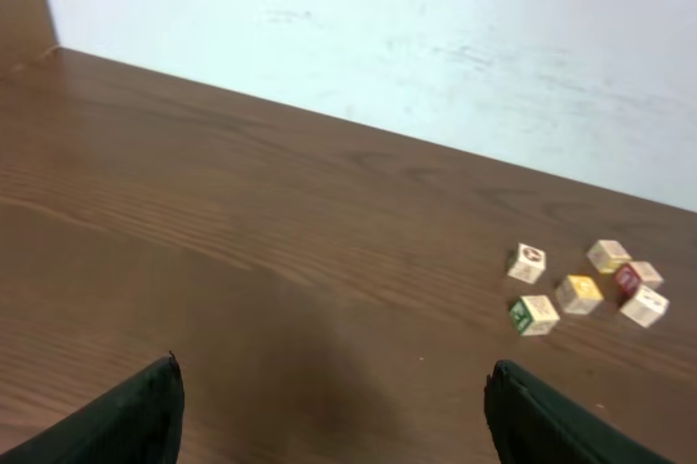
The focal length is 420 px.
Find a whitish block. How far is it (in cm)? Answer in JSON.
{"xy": [527, 270], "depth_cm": 47.3}
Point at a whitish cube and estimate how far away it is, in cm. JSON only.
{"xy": [607, 255], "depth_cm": 50.7}
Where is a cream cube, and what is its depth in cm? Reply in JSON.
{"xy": [535, 317], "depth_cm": 40.9}
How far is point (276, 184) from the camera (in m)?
0.53
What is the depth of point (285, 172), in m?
0.55
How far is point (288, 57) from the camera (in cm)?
62.4
